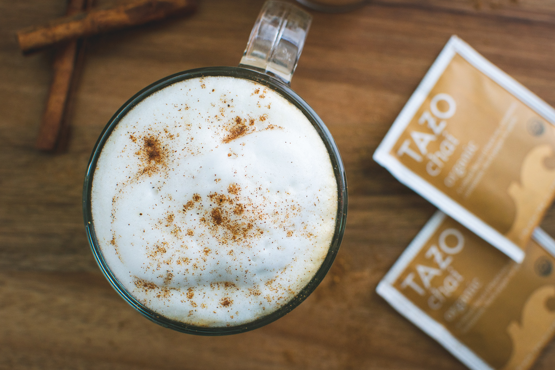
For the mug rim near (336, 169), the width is 8.6 cm.
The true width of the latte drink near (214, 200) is 7.7 cm.
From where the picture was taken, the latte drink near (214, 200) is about 11.8 cm away.
